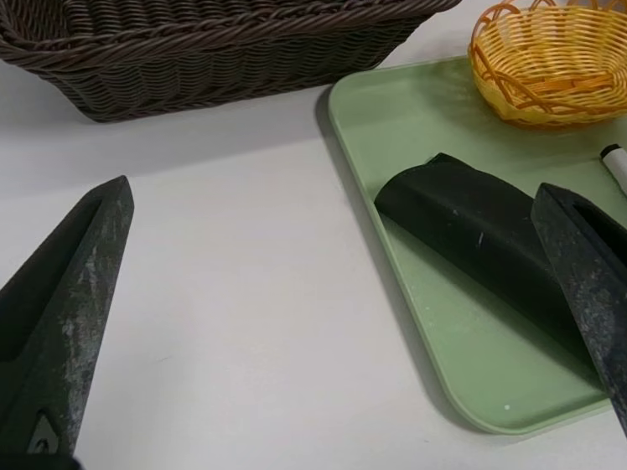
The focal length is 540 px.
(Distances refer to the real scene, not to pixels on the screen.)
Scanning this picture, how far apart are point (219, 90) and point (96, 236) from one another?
0.975ft

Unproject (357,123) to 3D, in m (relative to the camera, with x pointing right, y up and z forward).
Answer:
(0.032, 0.082, 0.396)

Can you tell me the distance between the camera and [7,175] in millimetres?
347

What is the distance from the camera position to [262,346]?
0.31 meters

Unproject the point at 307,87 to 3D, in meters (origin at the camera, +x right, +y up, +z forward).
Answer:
(-0.005, 0.112, 0.408)

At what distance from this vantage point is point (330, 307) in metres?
0.33

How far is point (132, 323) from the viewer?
0.31 metres

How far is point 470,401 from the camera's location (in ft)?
1.01

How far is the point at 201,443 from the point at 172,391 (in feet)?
0.10

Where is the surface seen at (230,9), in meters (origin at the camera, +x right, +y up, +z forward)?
(-0.067, 0.184, 0.430)

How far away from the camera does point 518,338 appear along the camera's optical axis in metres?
0.33

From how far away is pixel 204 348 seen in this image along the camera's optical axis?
30.7 cm

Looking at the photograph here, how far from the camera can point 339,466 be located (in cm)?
28.6

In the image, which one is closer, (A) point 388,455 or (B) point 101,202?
(B) point 101,202

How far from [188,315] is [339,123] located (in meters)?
0.17

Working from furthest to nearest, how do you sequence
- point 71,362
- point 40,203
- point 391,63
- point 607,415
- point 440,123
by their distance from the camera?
point 391,63 > point 440,123 > point 40,203 > point 607,415 > point 71,362

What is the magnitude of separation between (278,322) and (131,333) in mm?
85

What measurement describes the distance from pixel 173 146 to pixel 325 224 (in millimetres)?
121

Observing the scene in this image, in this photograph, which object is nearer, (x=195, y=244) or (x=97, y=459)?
(x=97, y=459)

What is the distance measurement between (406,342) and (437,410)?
41 millimetres

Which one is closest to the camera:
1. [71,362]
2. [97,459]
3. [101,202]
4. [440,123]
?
[71,362]

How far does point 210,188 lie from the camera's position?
35.9 cm
